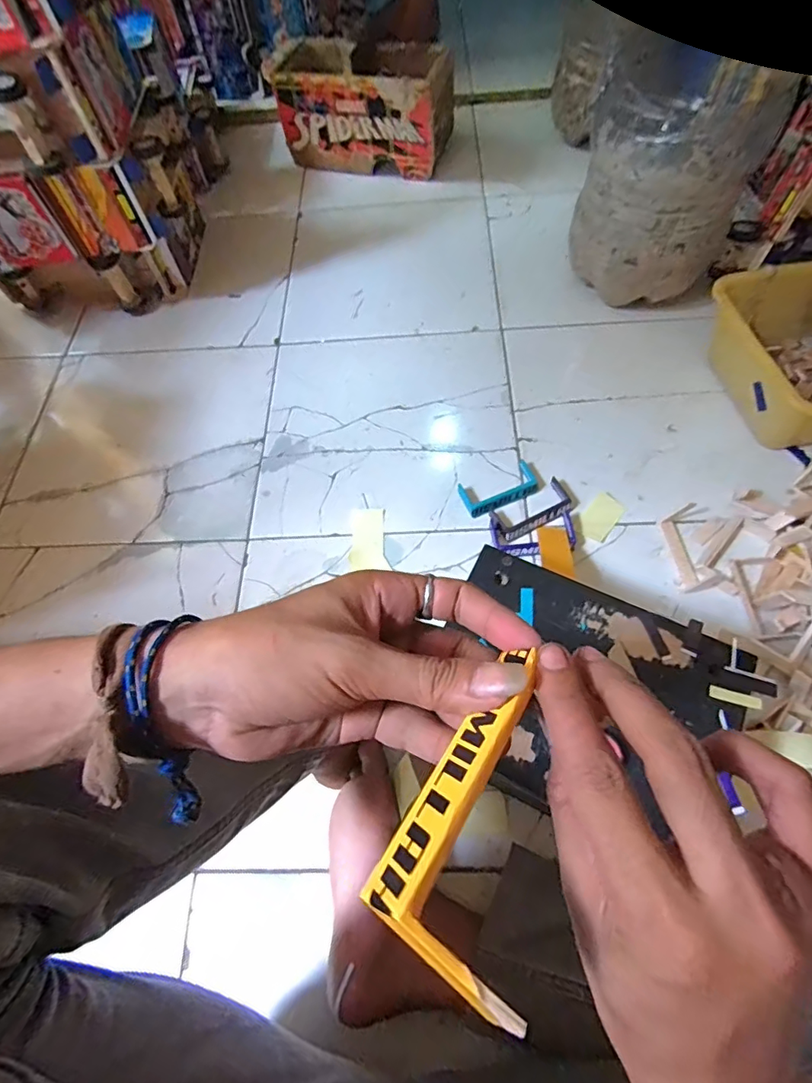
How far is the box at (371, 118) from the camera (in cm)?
107.9
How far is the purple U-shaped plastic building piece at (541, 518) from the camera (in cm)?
70.6
